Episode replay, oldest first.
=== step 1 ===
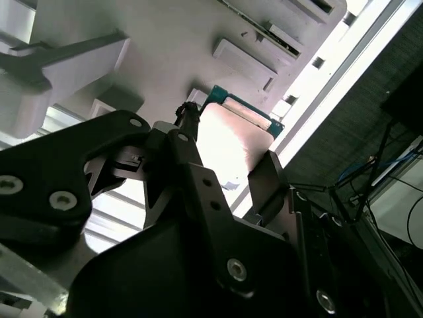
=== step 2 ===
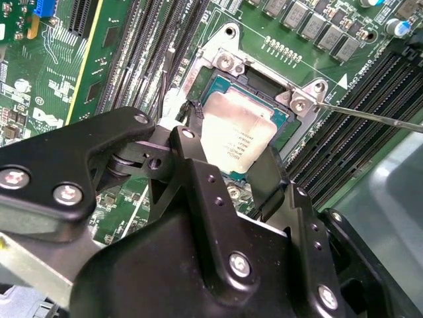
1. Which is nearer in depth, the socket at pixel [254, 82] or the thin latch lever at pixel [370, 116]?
thin latch lever
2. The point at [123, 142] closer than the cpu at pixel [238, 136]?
Yes.
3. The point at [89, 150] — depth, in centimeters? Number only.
8.1
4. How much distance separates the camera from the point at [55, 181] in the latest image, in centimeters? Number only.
6.5
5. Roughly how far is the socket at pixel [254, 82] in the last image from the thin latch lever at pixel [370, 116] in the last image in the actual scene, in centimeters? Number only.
6.0
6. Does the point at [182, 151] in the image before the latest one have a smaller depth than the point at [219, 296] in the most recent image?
No.
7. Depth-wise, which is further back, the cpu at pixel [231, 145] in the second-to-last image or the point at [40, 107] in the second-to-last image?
cpu at pixel [231, 145] in the second-to-last image
